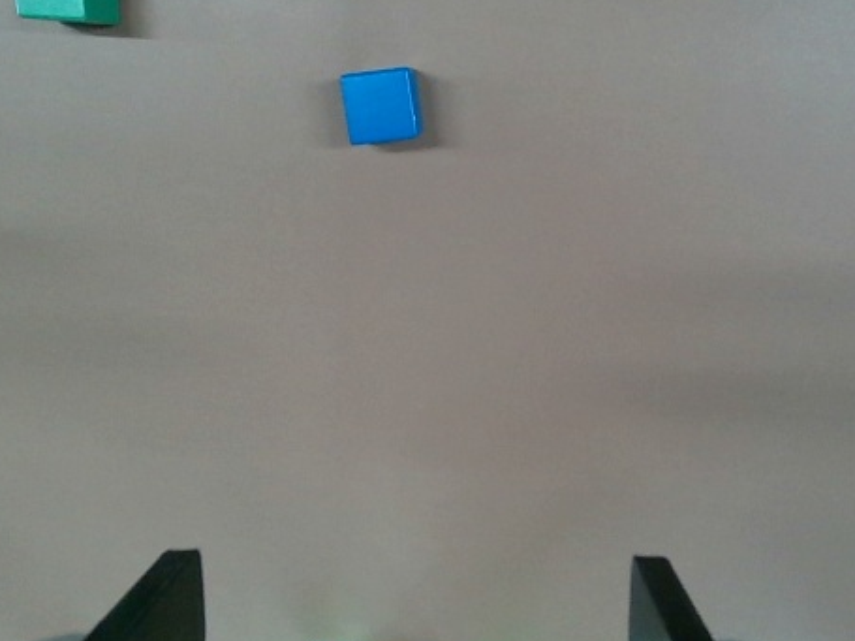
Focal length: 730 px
Side of the blue block at (382, 106) with respect to the end effector: left or right? -> left
Along the gripper's pointing direction, would the blue block at (382, 106) lie beyond a 0.56 m advance? Reply YES or NO. -> NO
